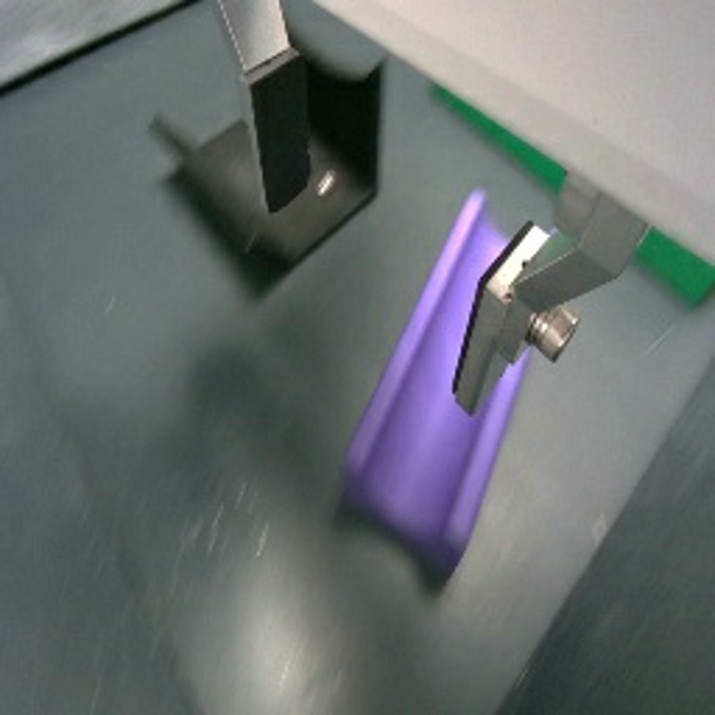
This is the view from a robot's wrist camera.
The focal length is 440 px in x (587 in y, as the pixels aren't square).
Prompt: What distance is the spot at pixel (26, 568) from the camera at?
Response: It's 6.8 inches away.

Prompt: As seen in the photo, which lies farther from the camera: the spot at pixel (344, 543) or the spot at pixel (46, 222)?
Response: the spot at pixel (46, 222)

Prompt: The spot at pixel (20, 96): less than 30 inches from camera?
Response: yep

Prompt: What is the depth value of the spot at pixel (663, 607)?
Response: 6.4 inches from the camera.

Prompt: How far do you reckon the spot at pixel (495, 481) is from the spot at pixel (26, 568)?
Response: Looks like 8.2 inches.

